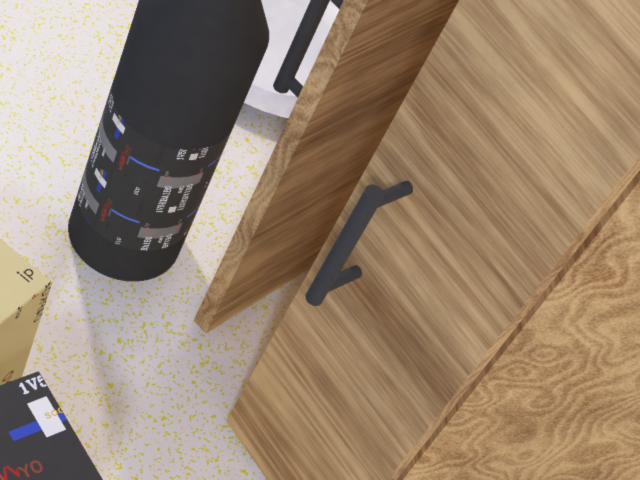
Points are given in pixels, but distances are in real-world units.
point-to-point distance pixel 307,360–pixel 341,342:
1.7 inches.
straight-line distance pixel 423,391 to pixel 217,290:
9.4 inches.
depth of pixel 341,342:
33.9 inches.
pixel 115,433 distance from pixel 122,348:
2.8 inches.
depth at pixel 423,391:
32.0 inches.
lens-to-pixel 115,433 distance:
38.1 inches.
